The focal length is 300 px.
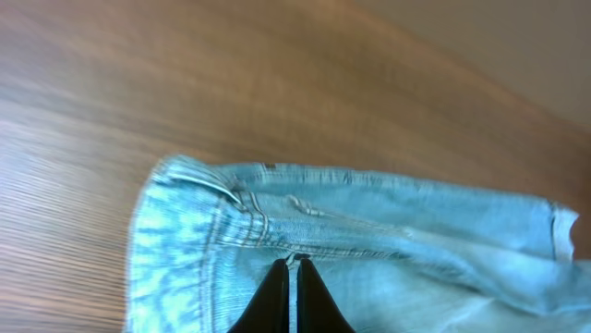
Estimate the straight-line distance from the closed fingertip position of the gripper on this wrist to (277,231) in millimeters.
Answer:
166

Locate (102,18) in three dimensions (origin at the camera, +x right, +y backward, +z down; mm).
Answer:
(-166, -254, -127)

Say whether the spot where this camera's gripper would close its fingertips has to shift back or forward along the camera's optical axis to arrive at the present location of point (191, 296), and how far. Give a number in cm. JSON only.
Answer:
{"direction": "forward", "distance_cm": 13.4}

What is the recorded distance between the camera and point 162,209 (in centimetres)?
23.5

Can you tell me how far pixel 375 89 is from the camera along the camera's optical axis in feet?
1.14

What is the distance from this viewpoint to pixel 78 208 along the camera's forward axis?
0.713 feet

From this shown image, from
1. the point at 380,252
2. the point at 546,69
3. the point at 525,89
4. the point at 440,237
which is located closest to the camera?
the point at 380,252

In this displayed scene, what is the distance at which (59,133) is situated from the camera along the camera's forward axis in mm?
224

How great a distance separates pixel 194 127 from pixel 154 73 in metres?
0.06

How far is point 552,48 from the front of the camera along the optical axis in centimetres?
36.2

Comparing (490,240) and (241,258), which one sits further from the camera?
(490,240)

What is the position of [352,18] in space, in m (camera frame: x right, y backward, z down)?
(0.067, -0.359, -0.178)

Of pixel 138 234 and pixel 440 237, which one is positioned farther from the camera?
pixel 440 237

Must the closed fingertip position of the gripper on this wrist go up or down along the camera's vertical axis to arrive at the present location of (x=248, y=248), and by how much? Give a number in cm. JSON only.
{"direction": "down", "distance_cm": 3.3}

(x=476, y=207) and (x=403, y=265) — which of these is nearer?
(x=403, y=265)

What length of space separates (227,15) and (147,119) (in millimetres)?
135

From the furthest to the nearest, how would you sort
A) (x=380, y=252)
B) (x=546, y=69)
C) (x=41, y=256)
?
(x=546, y=69), (x=380, y=252), (x=41, y=256)

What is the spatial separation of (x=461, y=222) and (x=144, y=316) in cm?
33.5

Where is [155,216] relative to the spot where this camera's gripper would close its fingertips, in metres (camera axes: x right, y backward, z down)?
(-0.109, -0.137, 0.005)

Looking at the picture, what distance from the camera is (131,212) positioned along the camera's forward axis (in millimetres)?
229

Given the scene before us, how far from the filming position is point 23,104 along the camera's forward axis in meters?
0.22

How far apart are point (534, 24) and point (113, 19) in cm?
44.3

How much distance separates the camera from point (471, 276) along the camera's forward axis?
0.33 m

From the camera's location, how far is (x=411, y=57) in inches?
14.99

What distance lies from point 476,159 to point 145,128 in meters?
0.38

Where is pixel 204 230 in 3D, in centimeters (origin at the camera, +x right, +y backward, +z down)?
(-7.3, -23.9, 5.0)

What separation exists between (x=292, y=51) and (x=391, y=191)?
0.602 feet
